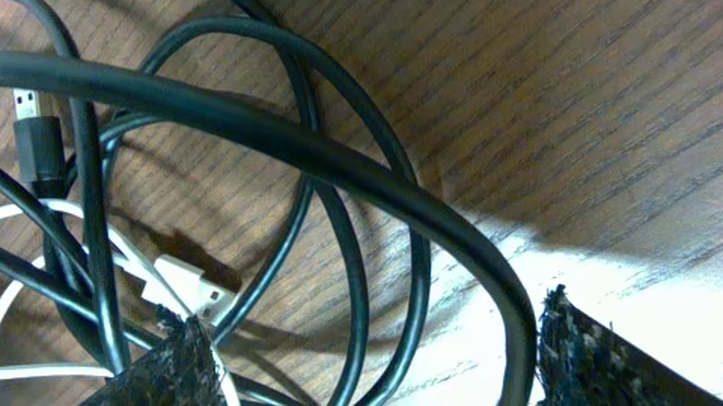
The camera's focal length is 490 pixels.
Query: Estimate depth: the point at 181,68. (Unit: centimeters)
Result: About 13.1 cm from the camera.
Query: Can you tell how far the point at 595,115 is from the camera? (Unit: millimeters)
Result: 105 mm or so.
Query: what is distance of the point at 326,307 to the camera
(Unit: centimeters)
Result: Looks like 14.1 cm.
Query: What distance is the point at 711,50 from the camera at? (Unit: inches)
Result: 3.8 in from the camera.
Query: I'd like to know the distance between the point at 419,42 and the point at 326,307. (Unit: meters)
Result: I'd say 0.077 m.
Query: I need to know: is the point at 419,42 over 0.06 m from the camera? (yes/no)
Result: Yes
